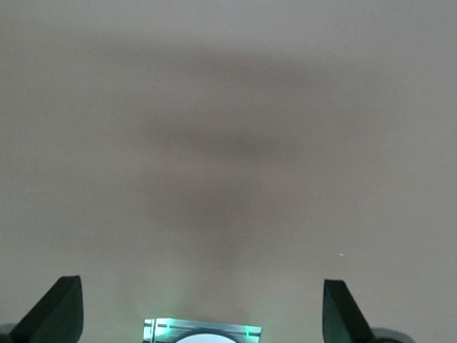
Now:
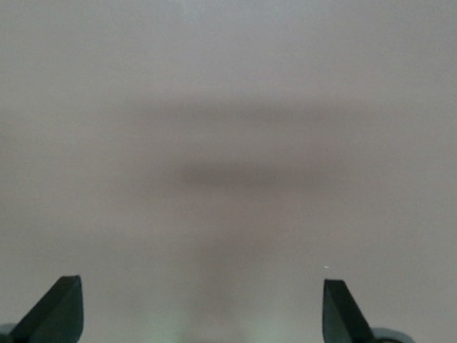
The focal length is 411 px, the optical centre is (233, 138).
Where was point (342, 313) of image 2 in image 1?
on the gripper
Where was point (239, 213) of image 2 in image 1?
[257, 193]
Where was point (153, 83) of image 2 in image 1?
[182, 45]
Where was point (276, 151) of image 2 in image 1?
[305, 133]
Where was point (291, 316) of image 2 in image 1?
[294, 298]
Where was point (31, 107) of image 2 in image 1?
[39, 57]
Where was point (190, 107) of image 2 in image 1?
[220, 76]
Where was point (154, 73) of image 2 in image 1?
[185, 34]
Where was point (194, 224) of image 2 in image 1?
[207, 201]
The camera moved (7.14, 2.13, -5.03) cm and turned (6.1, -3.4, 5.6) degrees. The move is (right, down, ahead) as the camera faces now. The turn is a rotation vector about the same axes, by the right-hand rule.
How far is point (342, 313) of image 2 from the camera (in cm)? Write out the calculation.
Same point in image 1: it moves with the camera, so can't triangulate
Depth: about 12.3 cm
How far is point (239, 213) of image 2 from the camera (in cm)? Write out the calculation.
Same point in image 1: (257, 193)
Lens distortion: small
With the camera's turn undone = (257, 193) rotated by (-6.1, 3.4, -5.6) degrees = (290, 235)
Disparity in x = 290 - 239 = 51 px
Pixels from centre = 290 - 233 = 57 px
Depth = (focal length * move right - pixels from centre * move ahead) / disparity = (411 * 7.14 - 57 * (-5.03)) / 51 = (2934.54 - (-286.71)) / 51 = 3221.25 / 51 = 63.2 cm
